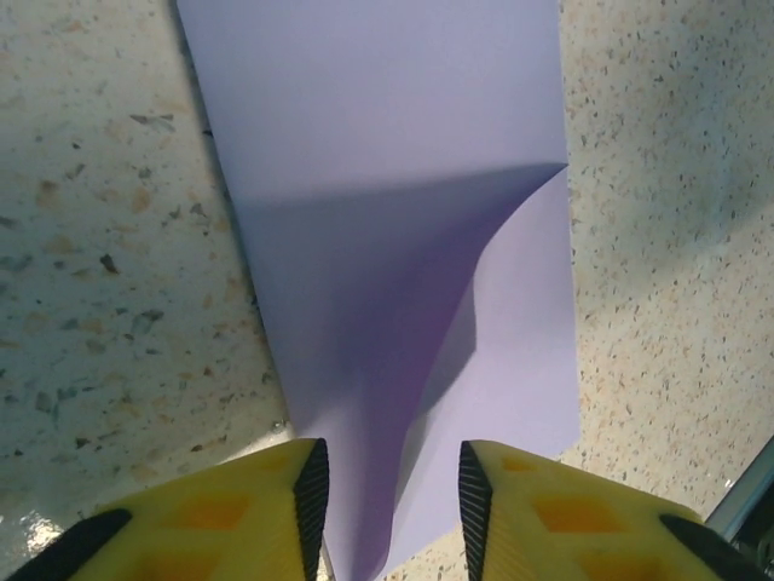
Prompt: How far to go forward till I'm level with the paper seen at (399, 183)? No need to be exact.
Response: 0.04 metres forward.

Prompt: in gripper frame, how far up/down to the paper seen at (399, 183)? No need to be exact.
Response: 0.05 metres up.

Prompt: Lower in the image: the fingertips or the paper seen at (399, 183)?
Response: The fingertips.

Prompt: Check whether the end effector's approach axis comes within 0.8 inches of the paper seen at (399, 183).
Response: No.

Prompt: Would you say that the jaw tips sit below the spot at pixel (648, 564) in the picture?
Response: No.

